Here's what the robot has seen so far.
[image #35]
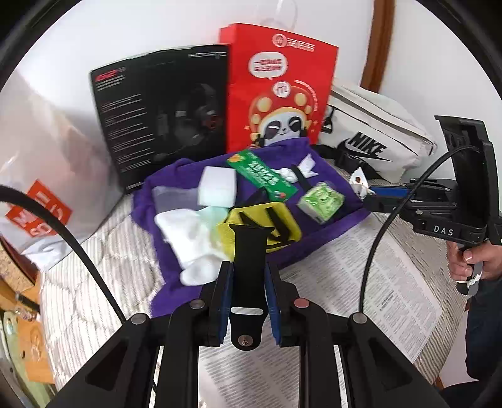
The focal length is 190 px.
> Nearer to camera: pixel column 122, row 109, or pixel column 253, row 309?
Pixel column 253, row 309
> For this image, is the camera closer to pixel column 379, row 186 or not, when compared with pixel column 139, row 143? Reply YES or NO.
YES
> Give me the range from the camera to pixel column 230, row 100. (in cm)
Roughly 27.8 cm
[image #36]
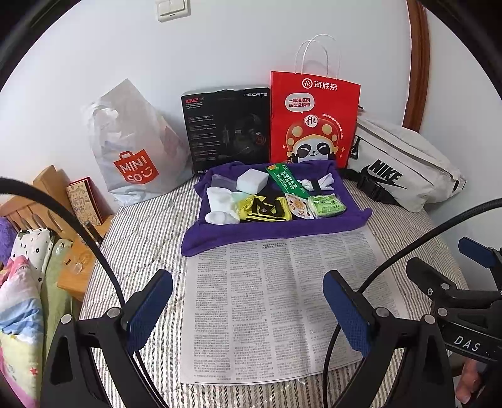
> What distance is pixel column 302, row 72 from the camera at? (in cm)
Roughly 41.0 cm
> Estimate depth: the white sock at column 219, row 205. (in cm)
Roughly 37.1 cm
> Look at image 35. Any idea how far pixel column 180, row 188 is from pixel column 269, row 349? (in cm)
Roughly 27.0 cm
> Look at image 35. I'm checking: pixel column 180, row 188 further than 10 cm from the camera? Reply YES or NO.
YES
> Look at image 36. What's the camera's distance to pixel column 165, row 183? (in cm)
Roughly 46.0 cm
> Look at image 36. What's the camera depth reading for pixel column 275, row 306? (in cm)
Roughly 27.2 cm
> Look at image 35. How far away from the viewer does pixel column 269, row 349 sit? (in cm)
Roughly 18.0 cm
